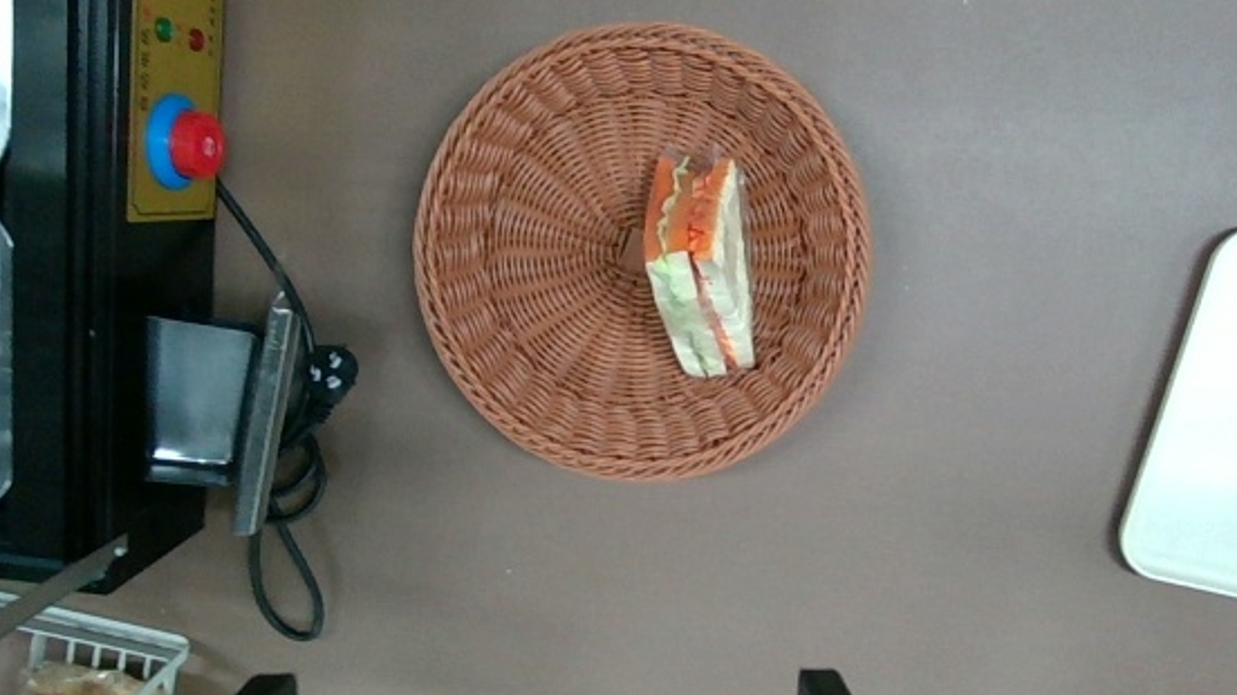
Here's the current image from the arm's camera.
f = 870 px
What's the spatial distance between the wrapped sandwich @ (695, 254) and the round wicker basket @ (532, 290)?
Approx. 16.6 cm.
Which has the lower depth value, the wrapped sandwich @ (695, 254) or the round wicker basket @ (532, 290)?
The wrapped sandwich.
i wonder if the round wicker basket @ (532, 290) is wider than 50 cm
No.
